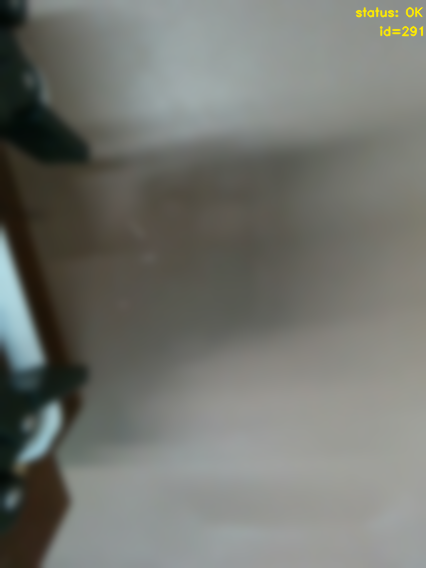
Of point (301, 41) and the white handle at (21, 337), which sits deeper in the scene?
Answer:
point (301, 41)
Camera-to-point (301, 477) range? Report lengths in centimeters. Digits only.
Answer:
34
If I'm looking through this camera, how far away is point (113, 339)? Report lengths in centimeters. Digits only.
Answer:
31
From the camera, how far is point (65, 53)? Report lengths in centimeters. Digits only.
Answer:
23
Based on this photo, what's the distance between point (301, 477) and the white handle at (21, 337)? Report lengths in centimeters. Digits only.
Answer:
30
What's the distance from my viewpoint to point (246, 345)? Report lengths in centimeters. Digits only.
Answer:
30
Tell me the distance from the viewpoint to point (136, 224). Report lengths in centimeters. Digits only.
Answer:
27
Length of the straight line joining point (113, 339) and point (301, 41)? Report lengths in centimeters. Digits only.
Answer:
27
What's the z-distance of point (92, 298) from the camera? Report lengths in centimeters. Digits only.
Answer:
29
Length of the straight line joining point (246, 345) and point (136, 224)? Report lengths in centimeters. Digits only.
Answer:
14
